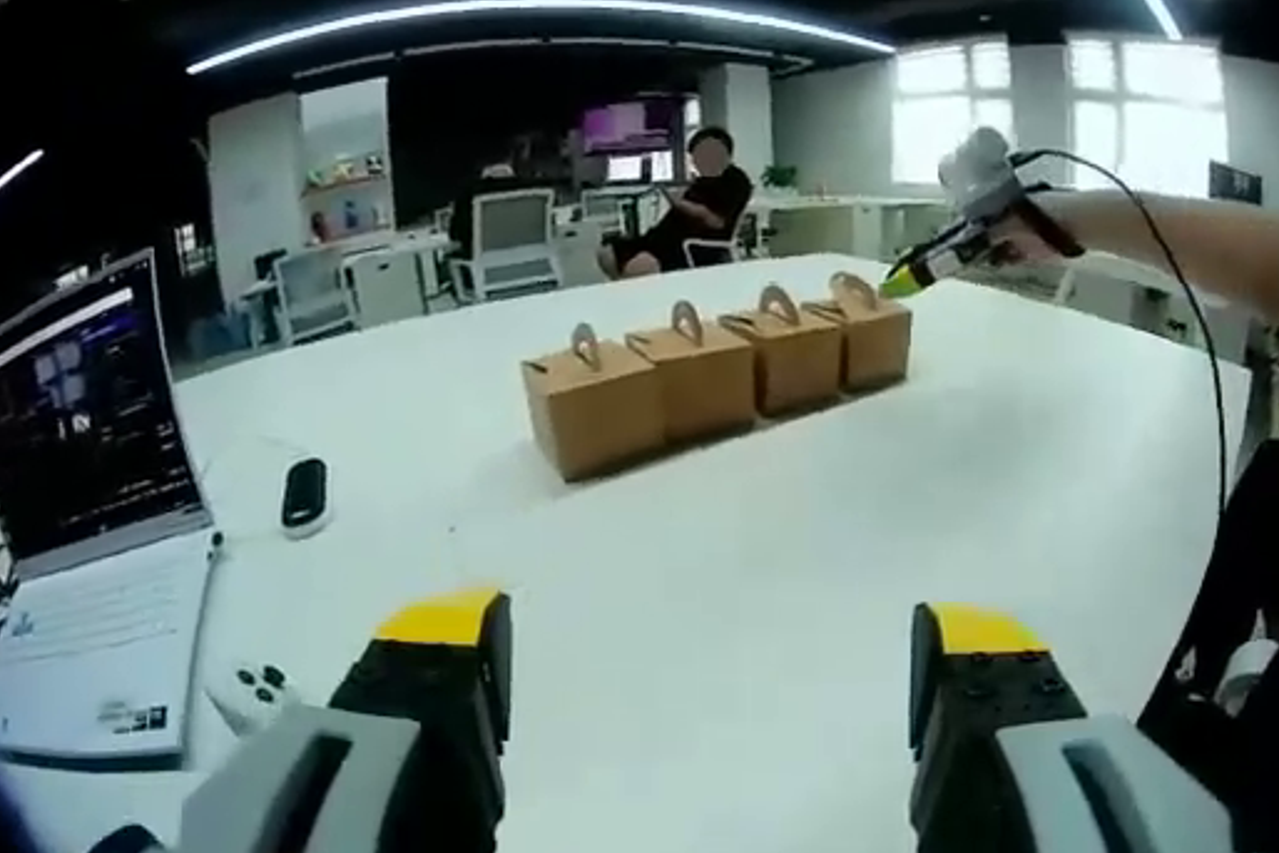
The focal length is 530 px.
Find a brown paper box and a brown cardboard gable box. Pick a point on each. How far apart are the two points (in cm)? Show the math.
Brown paper box: pixel (795, 341), depth: about 50.5 cm
Brown cardboard gable box: pixel (595, 409), depth: about 41.6 cm
Gap in the image plane: about 18.5 cm
Depth gap = 50.5 - 41.6 = 8.9 cm
Total distance = sqrt(gap in the image plane^2 + depth gap^2) = sqrt(18.5^2 + 8.9^2) = 20.5 cm
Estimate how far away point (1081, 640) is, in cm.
21.5
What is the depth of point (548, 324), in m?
0.889
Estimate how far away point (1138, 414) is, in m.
0.454
